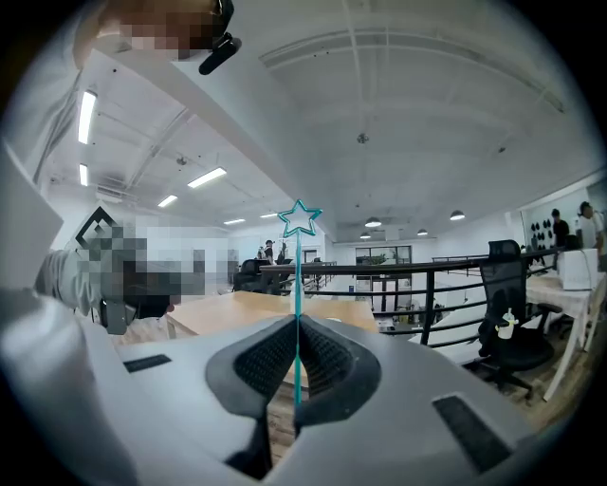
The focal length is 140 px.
Prompt: the depth at pixel (326, 173) (m)? Reply in plain English.
Response: From the viewpoint of this photo, pixel (326, 173) is 3.69 meters away.

Prompt: Please tell me the depth of pixel (212, 188) as seen from the camera. Give it in m. Reply in plain English.
Response: By my estimate, pixel (212, 188) is 4.10 meters from the camera.

Prompt: is pixel (386, 177) further away than 3 meters from cam
True or false?
Response: true

Prompt: I want to know how far pixel (240, 177) is from the camera. Give it in m. Reply in plain English.
Response: The camera depth at pixel (240, 177) is 3.71 meters.

Prompt: Camera distance of pixel (394, 188) (m)? Reply in plain English.
Response: The distance between the lens and pixel (394, 188) is 4.14 meters.

Prompt: Give the depth of pixel (328, 177) relative to the camera. Give it in m. Reply in plain English.
Response: In camera coordinates, pixel (328, 177) has a depth of 3.91 meters.

Prompt: How far off is pixel (277, 140) from whoever took this picture (m)? Reply in plain English.
Response: Pixel (277, 140) appears at a camera distance of 1.55 meters.

